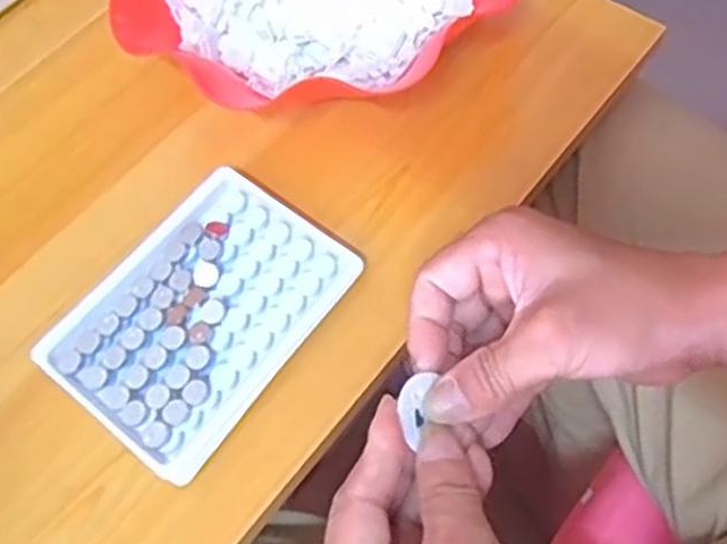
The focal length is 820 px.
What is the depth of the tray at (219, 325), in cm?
39.5
